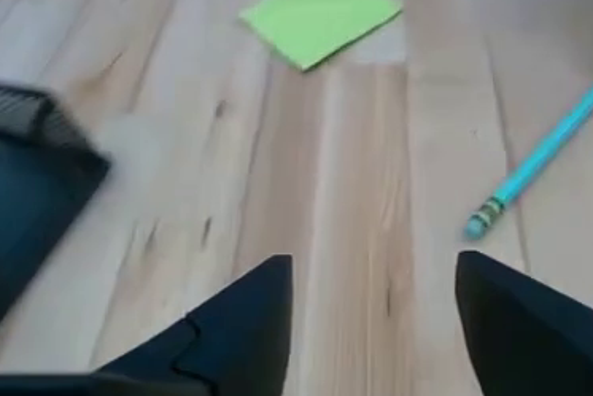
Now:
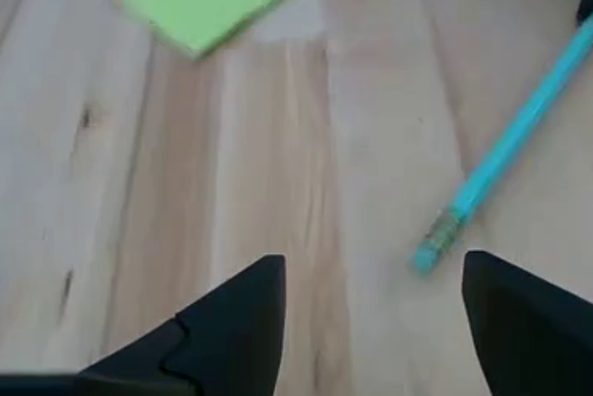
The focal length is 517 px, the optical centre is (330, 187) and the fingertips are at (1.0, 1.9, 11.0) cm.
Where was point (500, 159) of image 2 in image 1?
[535, 164]
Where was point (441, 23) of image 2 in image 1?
[498, 59]
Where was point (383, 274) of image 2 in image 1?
[442, 237]
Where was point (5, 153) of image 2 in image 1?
[160, 131]
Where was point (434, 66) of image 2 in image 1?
[491, 92]
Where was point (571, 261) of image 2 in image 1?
[580, 239]
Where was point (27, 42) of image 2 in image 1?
[173, 50]
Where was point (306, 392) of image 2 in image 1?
[380, 315]
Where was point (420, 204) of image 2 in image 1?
[473, 191]
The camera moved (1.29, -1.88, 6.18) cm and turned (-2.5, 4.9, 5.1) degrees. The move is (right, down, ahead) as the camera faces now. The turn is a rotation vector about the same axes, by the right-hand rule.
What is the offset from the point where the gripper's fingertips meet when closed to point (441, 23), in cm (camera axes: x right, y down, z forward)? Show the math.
Same point in image 1: (498, 59)
Lens distortion: small
Corrected for the turn = (498, 59) rotated by (2.5, -4.9, -5.1) degrees = (439, 26)
Disparity in y = 26 - 23 = 3 px, too small to triangulate
Depth by eye: about 21.7 cm
Right of the camera = (x - centre x) * depth / focal length = (441 - 330) * 21.7 / 517 = 4.7 cm
Down from the camera = (y - centre y) * depth / focal length = (23 - 187) * 21.7 / 517 = -6.9 cm
Offset = (right, down, depth) - fingertips = (4.7, -6.9, 21.7) - (1.0, 1.9, 11.0) = (3.7, -8.8, 10.7) cm
Between the fingers? no
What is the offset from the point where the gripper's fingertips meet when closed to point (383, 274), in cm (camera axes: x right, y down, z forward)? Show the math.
Same point in image 1: (442, 237)
Lens distortion: small
Corrected for the turn = (442, 237) rotated by (2.5, -4.9, -5.1) degrees = (399, 206)
Disparity in y = 206 - 274 = -68 px
Pixels from centre = 206 - 187 = 19 px
Depth = (focal length * move down - pixels from centre * move ahead) / disparity = (517 * (-1.88) - 19 * 6.18) / (-68) = (-971.96 - 117.42) / (-68) = -1089.38 / (-68) = 16.0 cm
Right of the camera = (x - centre x) * depth / focal length = (383 - 330) * 16.0 / 517 = 1.6 cm
Down from the camera = (y - centre y) * depth / focal length = (274 - 187) * 16.0 / 517 = 2.7 cm
Offset = (right, down, depth) - fingertips = (1.6, 2.7, 16.0) - (1.0, 1.9, 11.0) = (0.6, 0.8, 5.0) cm
Between the fingers? no
